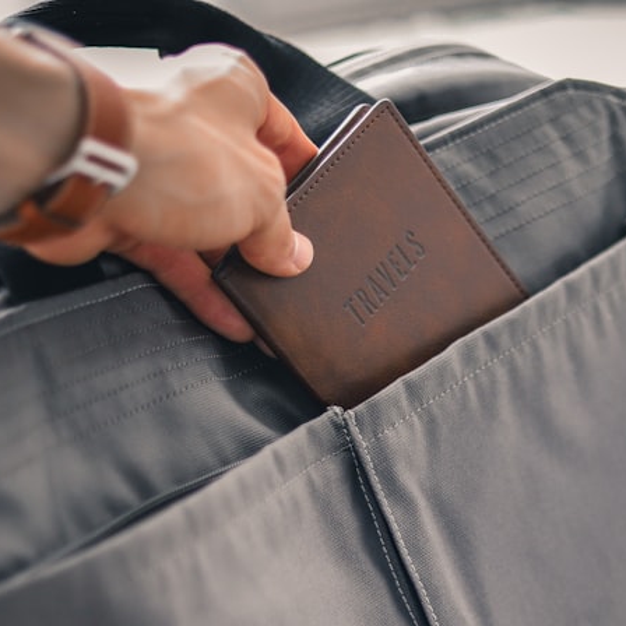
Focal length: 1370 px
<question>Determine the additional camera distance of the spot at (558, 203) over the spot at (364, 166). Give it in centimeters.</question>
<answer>8.6 cm</answer>
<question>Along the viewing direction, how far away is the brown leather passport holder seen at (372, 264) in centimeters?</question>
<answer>56.2 cm</answer>
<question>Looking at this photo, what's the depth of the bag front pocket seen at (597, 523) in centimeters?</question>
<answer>61.8 cm</answer>
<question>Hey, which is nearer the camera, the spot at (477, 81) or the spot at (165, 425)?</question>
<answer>the spot at (165, 425)</answer>
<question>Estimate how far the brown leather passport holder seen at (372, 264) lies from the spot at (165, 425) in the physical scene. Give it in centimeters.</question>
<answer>11.1 cm</answer>
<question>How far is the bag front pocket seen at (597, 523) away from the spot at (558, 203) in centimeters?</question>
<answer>15.2 cm</answer>
